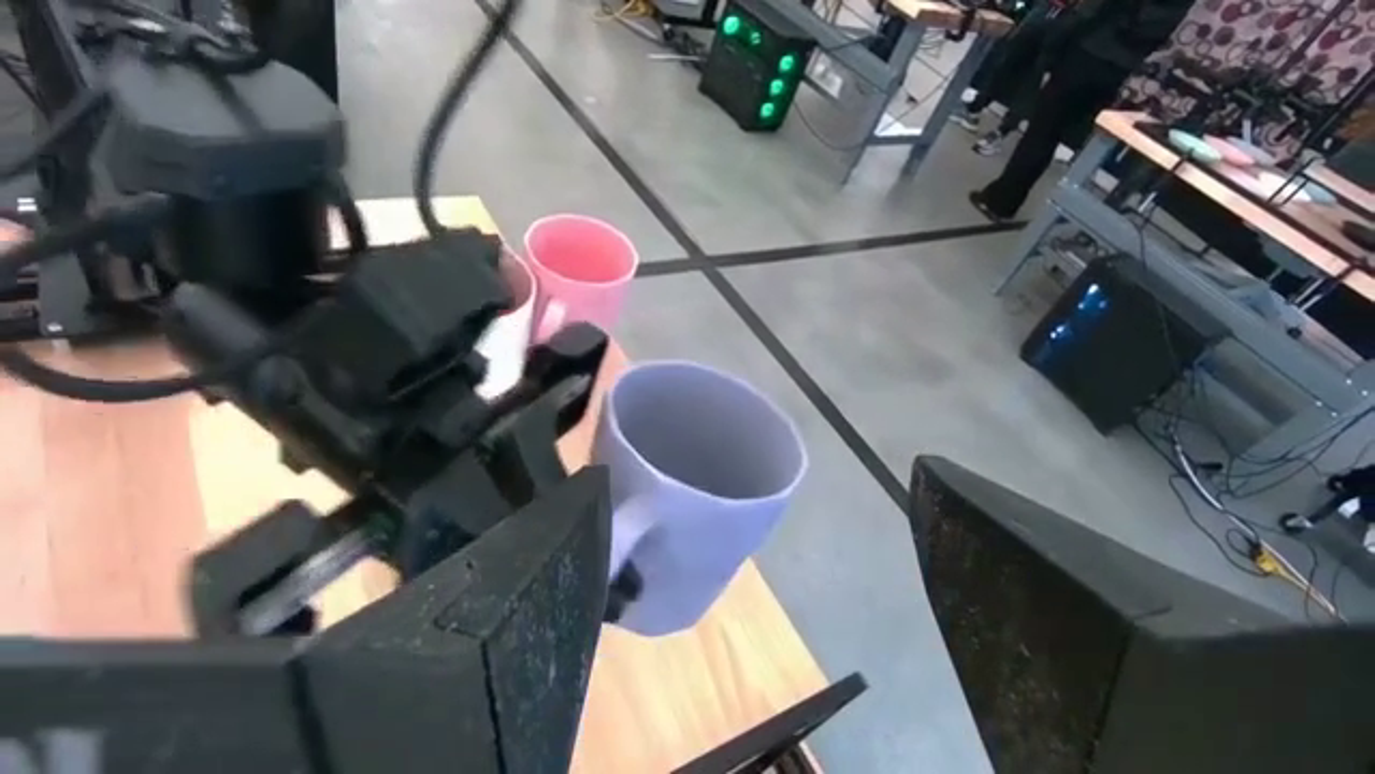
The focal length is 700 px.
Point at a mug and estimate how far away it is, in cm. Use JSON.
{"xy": [699, 450], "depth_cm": 33.9}
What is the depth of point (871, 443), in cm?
229.3
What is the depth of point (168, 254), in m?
0.236
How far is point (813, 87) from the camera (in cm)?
413.0
